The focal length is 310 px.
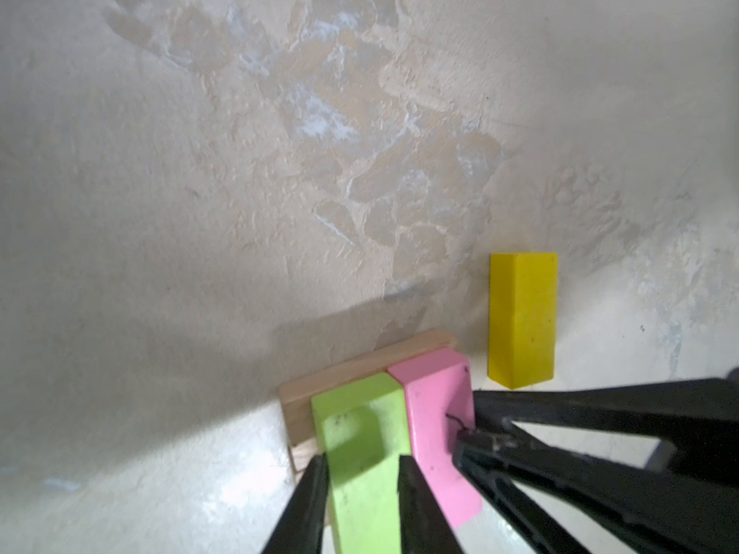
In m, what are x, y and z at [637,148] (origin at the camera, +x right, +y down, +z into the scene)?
(0.171, -0.077, 0.199)

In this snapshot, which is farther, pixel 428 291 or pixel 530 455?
pixel 428 291

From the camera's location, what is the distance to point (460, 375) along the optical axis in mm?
116

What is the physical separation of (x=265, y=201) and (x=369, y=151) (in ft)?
0.150

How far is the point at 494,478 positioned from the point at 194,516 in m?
0.105

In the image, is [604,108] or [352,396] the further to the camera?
[604,108]

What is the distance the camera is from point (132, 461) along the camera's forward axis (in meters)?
0.102

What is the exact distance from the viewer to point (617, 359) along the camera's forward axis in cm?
20.9

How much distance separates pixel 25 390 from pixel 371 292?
112 millimetres

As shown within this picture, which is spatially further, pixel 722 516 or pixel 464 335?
pixel 464 335

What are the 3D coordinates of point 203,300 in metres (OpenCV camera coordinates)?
(-0.057, 0.007, 0.106)

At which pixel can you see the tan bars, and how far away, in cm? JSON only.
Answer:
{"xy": [360, 370], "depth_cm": 12.0}

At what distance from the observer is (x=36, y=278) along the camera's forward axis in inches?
3.46

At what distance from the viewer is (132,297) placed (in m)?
0.098

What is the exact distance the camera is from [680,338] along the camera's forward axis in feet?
0.790

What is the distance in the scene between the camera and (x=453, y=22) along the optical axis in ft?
0.446

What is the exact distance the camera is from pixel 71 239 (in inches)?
3.55

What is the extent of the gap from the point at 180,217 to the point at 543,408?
0.454 feet
